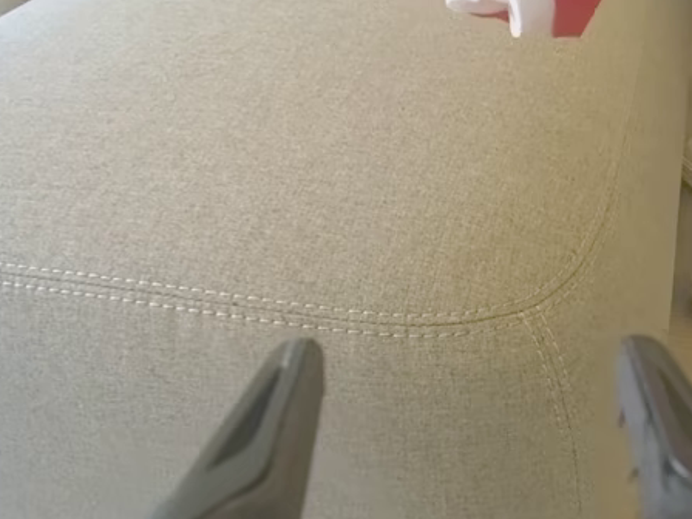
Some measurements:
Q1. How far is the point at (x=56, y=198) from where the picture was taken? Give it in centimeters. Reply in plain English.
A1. Looking through the camera, the point at (x=56, y=198) is about 40 cm away.

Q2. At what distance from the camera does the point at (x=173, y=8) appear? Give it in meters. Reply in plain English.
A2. The z-distance from the camera to the point at (x=173, y=8) is 0.55 m.

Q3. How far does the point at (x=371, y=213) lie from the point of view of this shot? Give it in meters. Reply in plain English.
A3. From the viewpoint of this photo, the point at (x=371, y=213) is 0.35 m away.

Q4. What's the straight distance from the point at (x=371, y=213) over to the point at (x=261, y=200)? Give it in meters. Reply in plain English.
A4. A straight line from the point at (x=371, y=213) to the point at (x=261, y=200) would be 0.05 m long.

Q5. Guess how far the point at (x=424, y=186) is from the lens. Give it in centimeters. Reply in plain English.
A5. From the viewpoint of this photo, the point at (x=424, y=186) is 36 cm away.

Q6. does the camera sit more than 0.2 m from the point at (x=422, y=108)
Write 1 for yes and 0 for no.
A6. 1

